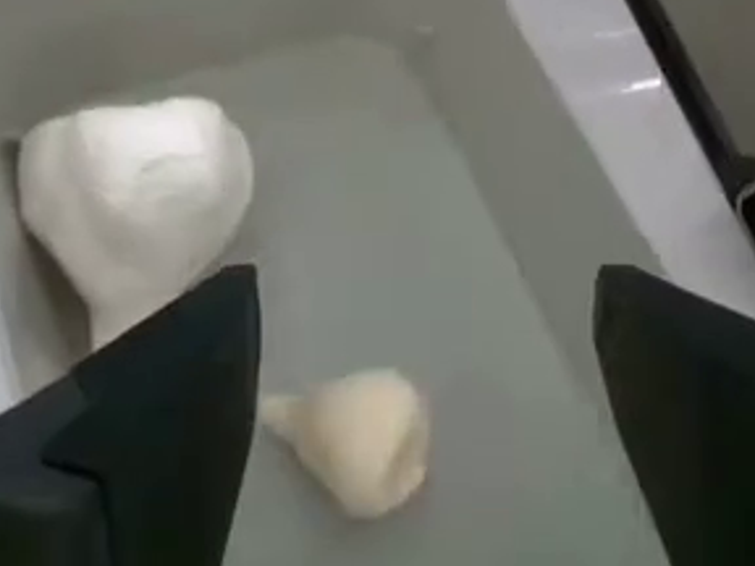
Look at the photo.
Ignore everything else; how wide is the pale cream garlic bulb at x=349, y=425?
Options: 0.270 metres | 0.034 metres | 0.067 metres | 0.135 metres
-> 0.034 metres
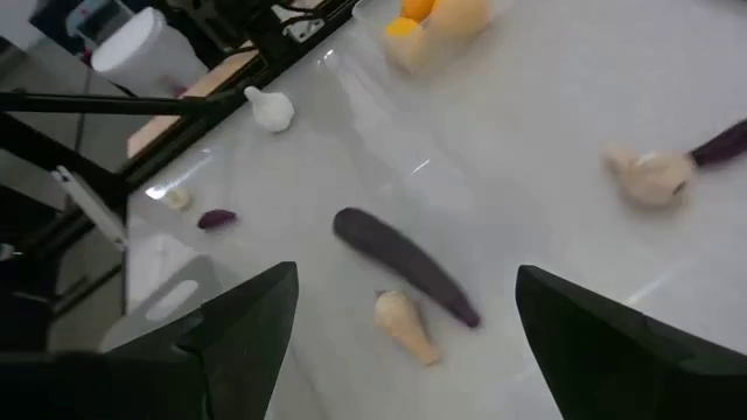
Ignore everything else; how wide is the dark purple eggplant at x=364, y=232?
Options: 0.027 metres | 0.012 metres
-> 0.027 metres
